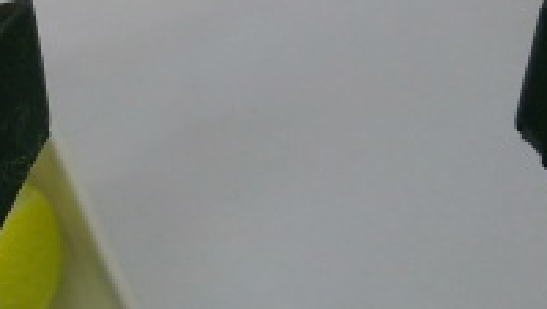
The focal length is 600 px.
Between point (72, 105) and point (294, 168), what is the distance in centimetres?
11.3

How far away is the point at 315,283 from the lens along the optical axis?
26.3 cm

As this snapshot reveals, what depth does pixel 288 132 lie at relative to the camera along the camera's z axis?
30.0 cm

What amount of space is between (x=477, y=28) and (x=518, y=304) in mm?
166

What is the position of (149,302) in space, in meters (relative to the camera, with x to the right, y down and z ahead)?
(-0.051, 0.060, 0.249)

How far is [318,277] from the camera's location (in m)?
0.265

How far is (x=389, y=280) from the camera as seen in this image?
0.269 m

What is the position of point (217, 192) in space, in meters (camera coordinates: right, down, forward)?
(-0.026, 0.017, 0.277)

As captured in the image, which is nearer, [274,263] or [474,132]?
[274,263]

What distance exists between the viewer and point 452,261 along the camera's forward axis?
0.914 ft

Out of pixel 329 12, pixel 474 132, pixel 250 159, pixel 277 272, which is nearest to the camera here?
pixel 277 272

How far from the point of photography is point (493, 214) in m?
0.294

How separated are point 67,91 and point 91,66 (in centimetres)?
1.9

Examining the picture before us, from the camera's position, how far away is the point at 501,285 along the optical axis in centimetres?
27.5

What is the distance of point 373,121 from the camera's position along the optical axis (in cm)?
31.1

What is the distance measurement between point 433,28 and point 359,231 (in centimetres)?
14.4

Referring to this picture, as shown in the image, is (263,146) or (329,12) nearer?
(263,146)

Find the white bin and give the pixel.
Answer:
(88, 236)
